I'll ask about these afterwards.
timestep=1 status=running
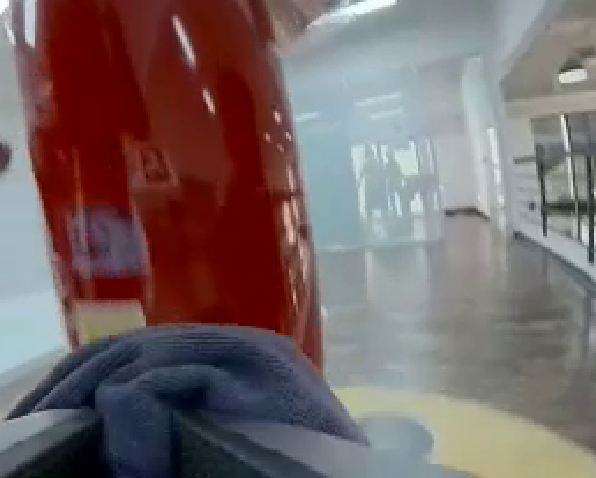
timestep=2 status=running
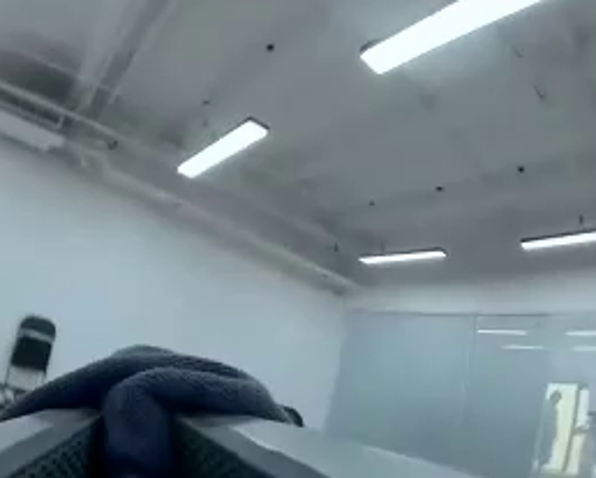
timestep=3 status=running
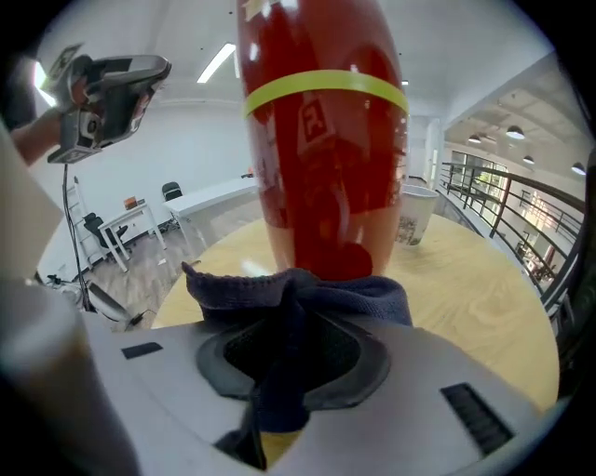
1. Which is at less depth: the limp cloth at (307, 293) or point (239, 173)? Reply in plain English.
The limp cloth at (307, 293) is nearer.
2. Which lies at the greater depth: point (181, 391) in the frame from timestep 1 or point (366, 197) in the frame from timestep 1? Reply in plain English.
Point (366, 197) in the frame from timestep 1, I'd say.
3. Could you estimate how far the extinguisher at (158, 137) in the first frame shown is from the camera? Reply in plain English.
The depth is 11.0 cm.
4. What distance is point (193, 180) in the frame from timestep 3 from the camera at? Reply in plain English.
Estimated at 315.0 cm.
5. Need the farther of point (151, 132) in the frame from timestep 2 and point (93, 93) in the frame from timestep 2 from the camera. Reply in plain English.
Farther: point (151, 132) in the frame from timestep 2
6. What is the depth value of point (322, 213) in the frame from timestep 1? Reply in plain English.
Maybe 566.9 cm.
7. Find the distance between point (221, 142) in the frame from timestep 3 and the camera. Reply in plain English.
That's 336.8 cm.
